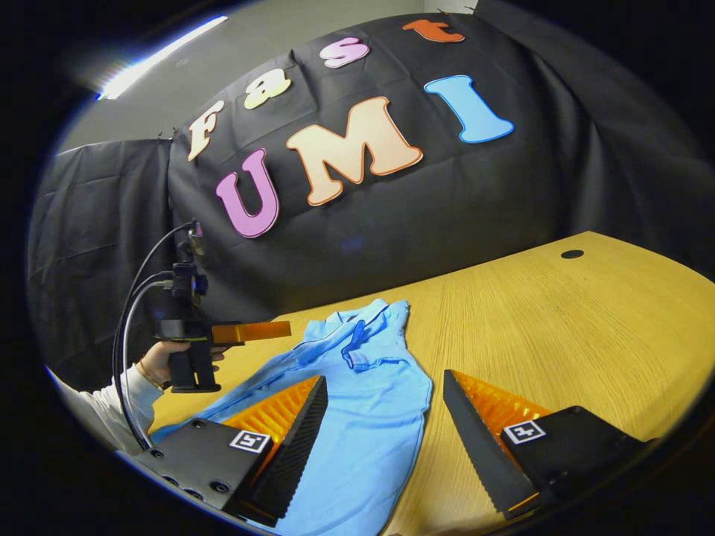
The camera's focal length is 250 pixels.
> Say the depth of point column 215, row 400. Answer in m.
0.323
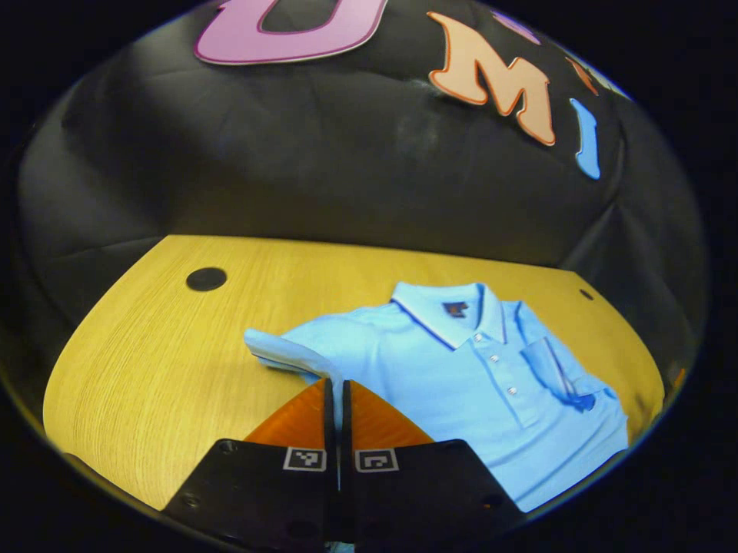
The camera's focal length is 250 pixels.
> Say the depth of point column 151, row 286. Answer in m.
0.232
